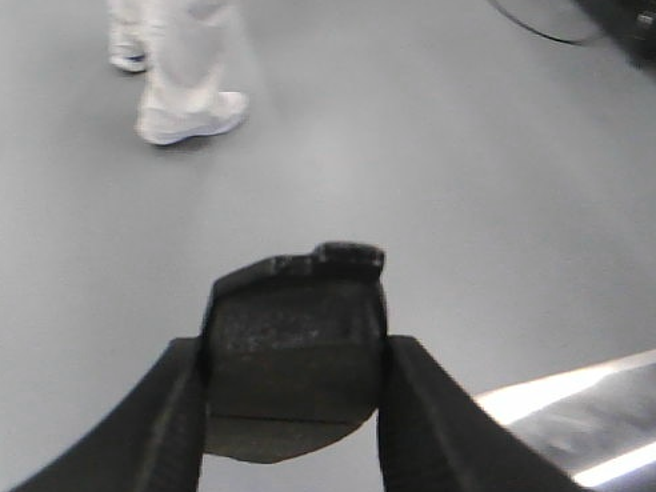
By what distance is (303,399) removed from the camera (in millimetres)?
120

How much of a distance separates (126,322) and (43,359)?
16.7cm

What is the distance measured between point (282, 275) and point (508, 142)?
1.755 m

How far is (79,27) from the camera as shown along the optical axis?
1.976m

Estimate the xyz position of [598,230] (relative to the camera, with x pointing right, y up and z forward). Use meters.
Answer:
(0.632, 0.039, 1.593)

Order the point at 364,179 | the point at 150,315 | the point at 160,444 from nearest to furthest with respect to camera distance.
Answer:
the point at 160,444, the point at 150,315, the point at 364,179

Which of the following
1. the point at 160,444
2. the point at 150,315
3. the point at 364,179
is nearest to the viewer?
the point at 160,444

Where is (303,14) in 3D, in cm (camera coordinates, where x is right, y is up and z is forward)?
(-7.9, 75.2, 210.7)

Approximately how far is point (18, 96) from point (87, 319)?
2.591 feet

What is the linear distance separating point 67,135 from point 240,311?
171.0 cm

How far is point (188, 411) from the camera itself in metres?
0.106

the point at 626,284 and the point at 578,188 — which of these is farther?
the point at 578,188

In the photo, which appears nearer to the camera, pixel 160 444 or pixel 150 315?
pixel 160 444

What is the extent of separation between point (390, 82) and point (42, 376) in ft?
4.005

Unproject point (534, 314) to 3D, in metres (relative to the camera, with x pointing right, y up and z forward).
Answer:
(0.432, -0.142, 1.423)

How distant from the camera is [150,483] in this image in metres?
0.078

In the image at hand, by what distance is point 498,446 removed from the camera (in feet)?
0.285

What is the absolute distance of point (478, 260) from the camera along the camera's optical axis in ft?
4.935

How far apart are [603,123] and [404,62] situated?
22.84 inches

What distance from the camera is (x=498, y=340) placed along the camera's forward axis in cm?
137.2

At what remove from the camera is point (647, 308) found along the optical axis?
145.8 centimetres

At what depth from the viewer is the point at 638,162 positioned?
5.780ft
